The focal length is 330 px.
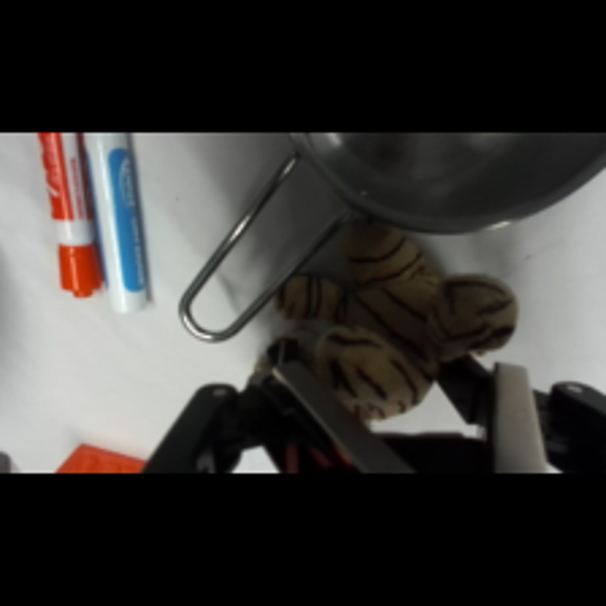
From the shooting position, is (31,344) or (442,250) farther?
(31,344)

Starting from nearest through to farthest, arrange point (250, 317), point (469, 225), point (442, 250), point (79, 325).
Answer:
1. point (469, 225)
2. point (250, 317)
3. point (442, 250)
4. point (79, 325)

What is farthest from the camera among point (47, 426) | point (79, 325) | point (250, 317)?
point (47, 426)

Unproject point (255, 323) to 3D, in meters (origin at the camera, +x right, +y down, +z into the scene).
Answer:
(-0.027, 0.009, 0.185)

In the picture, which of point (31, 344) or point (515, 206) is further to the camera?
point (31, 344)

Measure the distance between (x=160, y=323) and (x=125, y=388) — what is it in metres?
0.053

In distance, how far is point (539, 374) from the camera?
18.8 centimetres

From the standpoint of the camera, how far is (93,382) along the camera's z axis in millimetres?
204

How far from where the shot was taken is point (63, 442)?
0.221 m

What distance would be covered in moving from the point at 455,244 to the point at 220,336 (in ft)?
0.408

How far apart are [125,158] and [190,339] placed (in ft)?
0.321

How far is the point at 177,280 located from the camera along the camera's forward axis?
0.588 feet

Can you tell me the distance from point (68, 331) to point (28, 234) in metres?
0.057

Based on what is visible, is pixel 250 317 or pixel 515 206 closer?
pixel 515 206

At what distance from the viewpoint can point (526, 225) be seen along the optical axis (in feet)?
0.532

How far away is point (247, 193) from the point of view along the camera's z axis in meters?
0.163

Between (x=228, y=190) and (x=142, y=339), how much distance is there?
0.101m

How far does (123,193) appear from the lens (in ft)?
0.504

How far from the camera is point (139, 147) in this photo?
158 mm

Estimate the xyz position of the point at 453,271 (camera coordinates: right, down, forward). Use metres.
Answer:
(0.078, -0.019, 0.171)

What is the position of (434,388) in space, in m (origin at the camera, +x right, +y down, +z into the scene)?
(0.078, 0.049, 0.196)

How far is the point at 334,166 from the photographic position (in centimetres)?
15.4

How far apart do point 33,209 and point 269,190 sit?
13.8 cm
